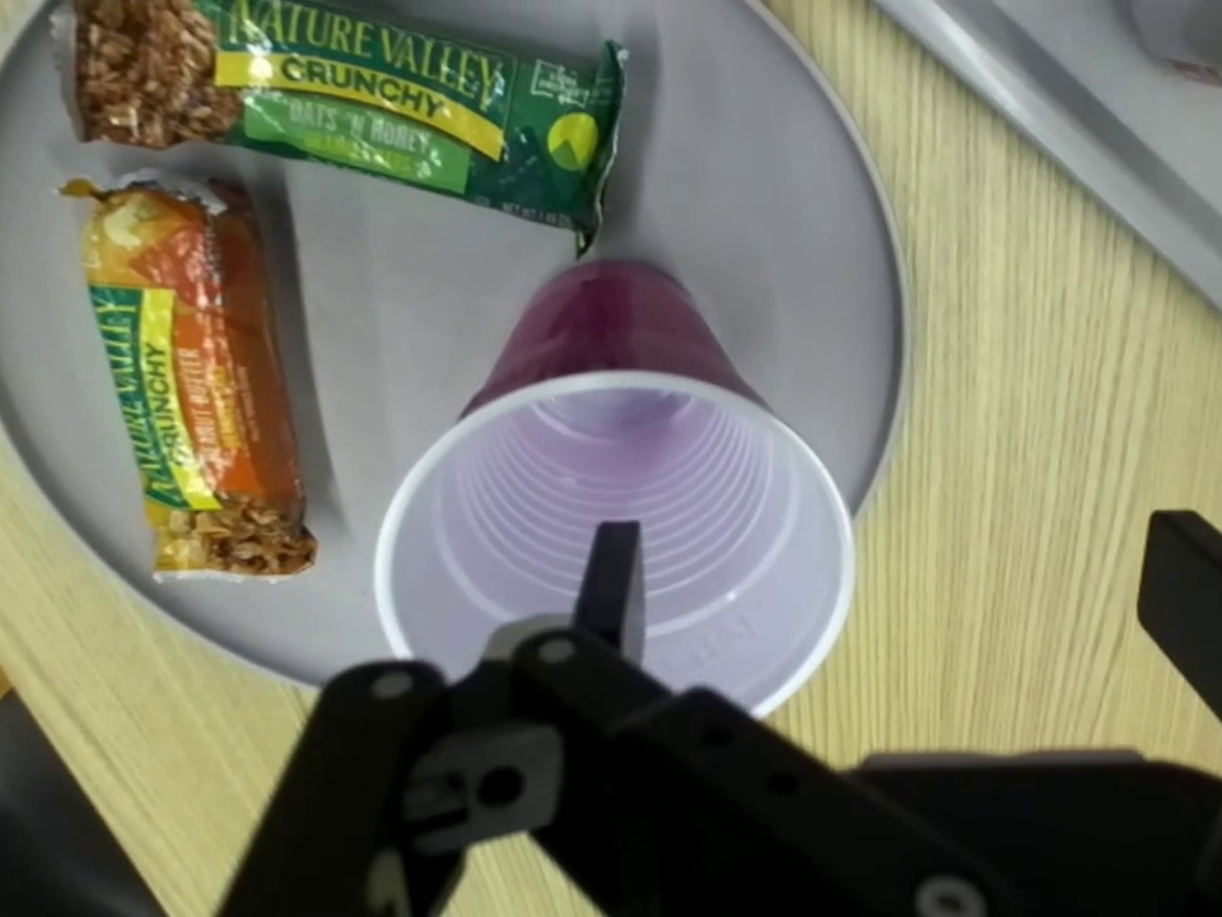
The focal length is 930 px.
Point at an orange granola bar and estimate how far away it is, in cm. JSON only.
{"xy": [203, 369], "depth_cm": 24.4}
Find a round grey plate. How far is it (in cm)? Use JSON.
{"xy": [405, 279], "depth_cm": 26.8}
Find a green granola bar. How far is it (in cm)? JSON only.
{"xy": [393, 110], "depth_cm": 22.1}
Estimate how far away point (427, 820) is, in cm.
10.8
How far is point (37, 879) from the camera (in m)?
0.70
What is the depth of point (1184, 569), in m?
0.15
